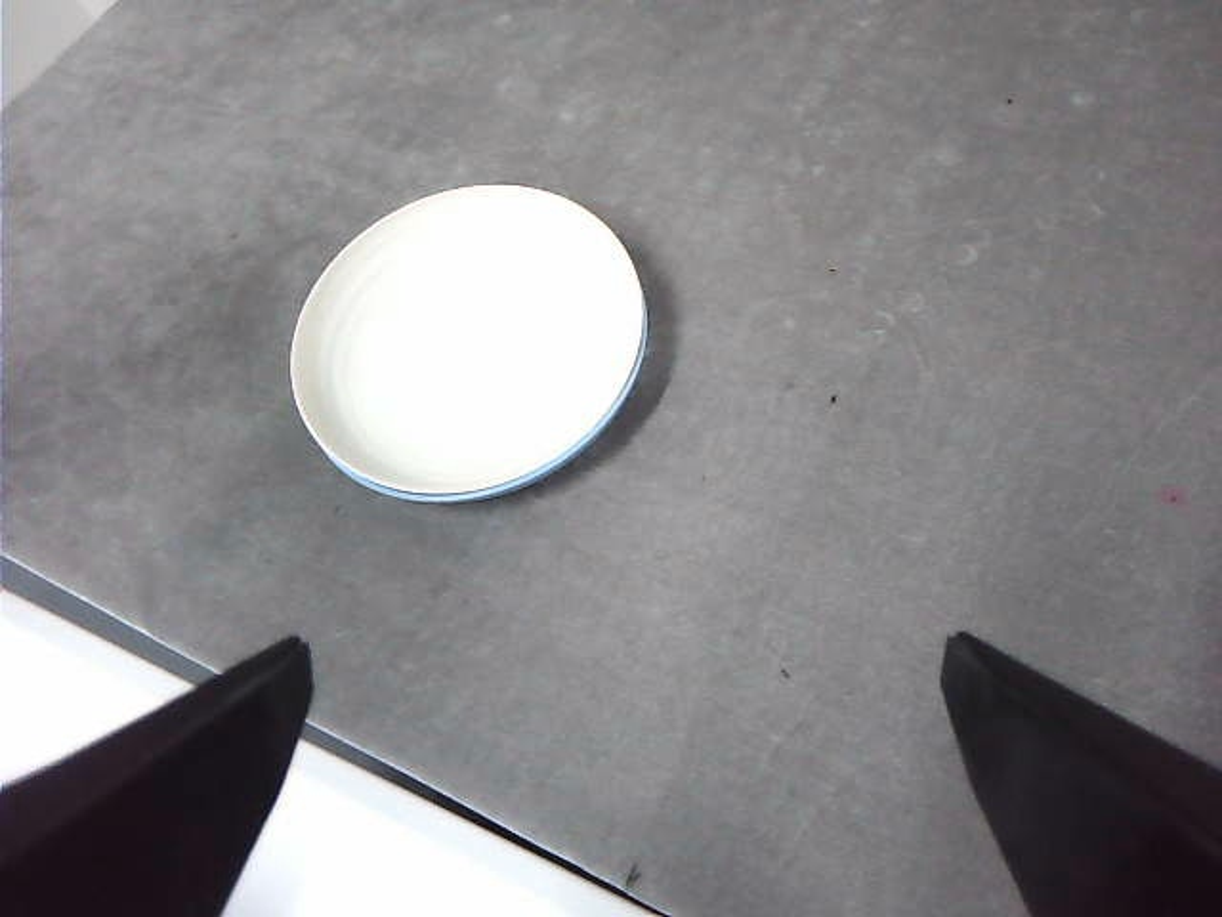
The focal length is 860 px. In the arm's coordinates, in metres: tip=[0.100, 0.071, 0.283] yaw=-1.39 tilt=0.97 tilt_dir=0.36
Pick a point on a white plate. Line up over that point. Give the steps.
White plate: at (468, 342)
Going straight down, the gripper lands at: (792, 895)
Offset right in the image ≈ -0.157 m
Offset up in the image ≈ 0.288 m
Image right, in the arm's axes = (cos(yaw), sin(yaw)) = (cos(-1.39), sin(-1.39)) = (0.180, -0.984)
Image up, in the arm's axes = (-sin(yaw), cos(yaw)) = (0.984, 0.180)
Move = offset right × image right + offset up × image up = -0.157 × (0.180, -0.984) + 0.288 × (0.984, 0.180) = (0.255, 0.206) m
New position = tip + move = (0.100, 0.071) + (0.255, 0.206) = (0.355, 0.277) m
Length of the move = √(0.255² + 0.206²) = 0.328 m
Already lined up (within 0.02 m)? 0.328 ≥ 0.02, so no
